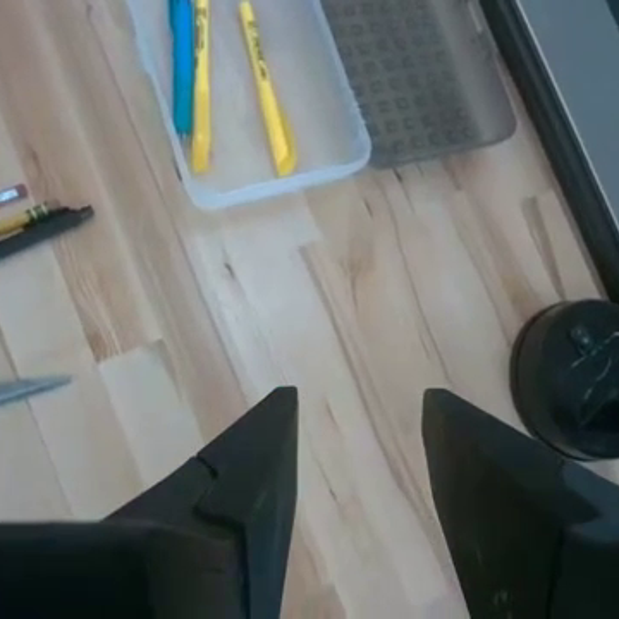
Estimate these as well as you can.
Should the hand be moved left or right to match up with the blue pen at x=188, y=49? left
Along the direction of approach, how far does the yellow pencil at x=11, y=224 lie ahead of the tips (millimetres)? approx. 250 millimetres
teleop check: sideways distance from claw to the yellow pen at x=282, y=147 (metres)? left: 0.031 metres
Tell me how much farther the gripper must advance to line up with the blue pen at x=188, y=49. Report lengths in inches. approx. 13.2 inches
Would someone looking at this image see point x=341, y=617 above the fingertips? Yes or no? no
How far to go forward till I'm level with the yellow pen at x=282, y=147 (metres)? approx. 0.321 metres
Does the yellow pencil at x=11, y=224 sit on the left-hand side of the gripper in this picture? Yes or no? yes
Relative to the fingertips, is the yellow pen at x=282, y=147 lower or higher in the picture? higher
